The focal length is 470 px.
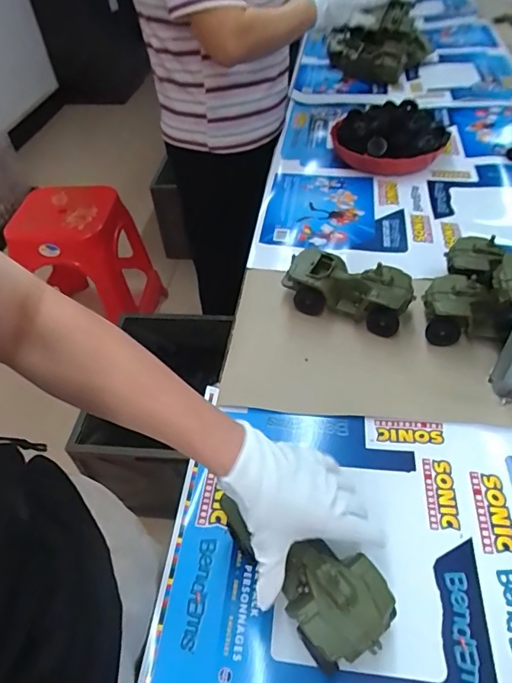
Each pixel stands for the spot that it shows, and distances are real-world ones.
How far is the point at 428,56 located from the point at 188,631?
153.4 cm

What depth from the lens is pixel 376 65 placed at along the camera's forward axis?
4.383ft

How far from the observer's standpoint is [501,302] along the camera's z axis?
571 mm

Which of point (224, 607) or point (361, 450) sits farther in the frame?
point (361, 450)

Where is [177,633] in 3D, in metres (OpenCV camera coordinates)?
(-0.072, 0.269, 0.436)

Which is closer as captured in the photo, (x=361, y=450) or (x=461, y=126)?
(x=361, y=450)

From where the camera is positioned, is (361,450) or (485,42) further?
(485,42)

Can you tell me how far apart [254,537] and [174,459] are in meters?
0.668

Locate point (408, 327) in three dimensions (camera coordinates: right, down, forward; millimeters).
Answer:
(223, -21, 692)

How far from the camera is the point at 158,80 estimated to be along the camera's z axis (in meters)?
0.992

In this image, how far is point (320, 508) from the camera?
1.275 ft

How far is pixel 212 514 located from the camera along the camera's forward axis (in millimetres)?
513

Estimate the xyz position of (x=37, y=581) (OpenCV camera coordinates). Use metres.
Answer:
(-0.124, 0.136, 0.267)

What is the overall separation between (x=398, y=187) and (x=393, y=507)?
0.663 m

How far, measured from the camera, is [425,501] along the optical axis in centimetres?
50.9

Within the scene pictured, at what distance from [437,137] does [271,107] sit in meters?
0.361

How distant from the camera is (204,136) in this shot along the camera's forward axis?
99.9 cm

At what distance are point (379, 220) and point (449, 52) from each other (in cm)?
103.1

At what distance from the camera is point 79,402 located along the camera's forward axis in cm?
37.3

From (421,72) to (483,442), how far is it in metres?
1.208

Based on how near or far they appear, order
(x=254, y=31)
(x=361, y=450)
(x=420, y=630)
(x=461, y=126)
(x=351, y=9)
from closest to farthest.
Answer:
(x=420, y=630)
(x=361, y=450)
(x=254, y=31)
(x=351, y=9)
(x=461, y=126)

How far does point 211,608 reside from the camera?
17.69 inches

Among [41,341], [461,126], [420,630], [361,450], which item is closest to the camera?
[41,341]
